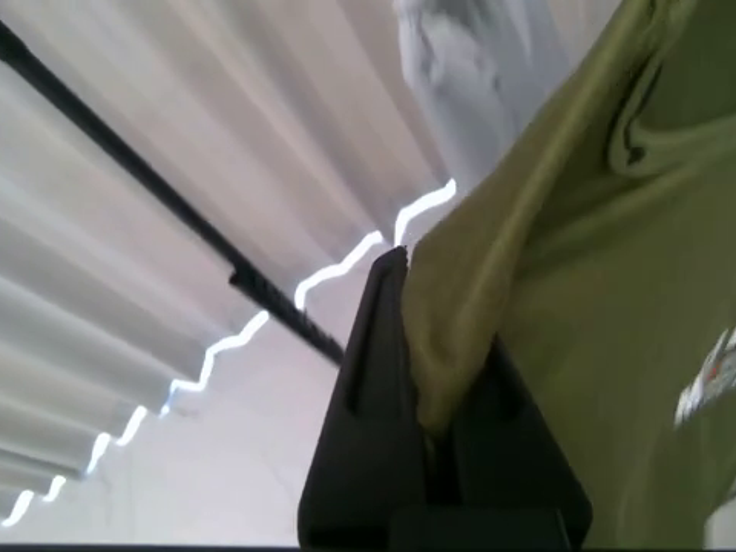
1. Please give distance of the surface at (105,209) from the surface at (6,220).
Roughly 0.209 m.
2. what depth is the surface at (6,220) at
Roughly 1.152 m.
3. Depth of the surface at (49,367) from the viewer?
Roughly 1.405 m.
